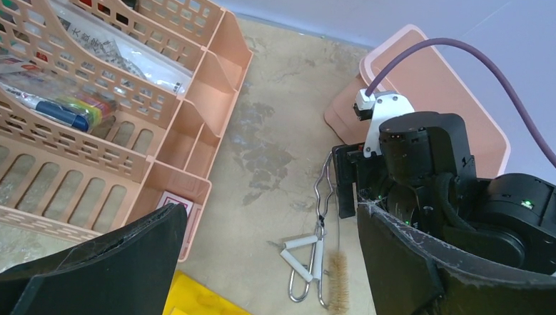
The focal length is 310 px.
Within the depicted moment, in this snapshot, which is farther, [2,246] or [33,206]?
[33,206]

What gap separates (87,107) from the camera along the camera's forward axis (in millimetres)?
305

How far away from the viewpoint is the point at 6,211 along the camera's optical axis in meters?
0.25

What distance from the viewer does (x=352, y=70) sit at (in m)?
0.64

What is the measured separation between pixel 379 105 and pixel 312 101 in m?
0.22

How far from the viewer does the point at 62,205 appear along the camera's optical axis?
12.96 inches

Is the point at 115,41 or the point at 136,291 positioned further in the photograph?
the point at 115,41

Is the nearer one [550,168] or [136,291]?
[136,291]

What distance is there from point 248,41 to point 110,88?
263mm

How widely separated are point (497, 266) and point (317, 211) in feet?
1.33

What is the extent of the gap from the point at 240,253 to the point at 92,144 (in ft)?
0.70

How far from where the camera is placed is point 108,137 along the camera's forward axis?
0.37m

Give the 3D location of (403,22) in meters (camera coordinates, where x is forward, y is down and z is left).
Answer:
(0.669, -0.300, -0.279)

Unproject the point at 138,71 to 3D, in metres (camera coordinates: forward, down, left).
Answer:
(0.383, -0.107, 0.173)

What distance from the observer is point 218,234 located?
39.4cm

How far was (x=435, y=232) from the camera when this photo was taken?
26.7 cm

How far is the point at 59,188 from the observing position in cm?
33.3
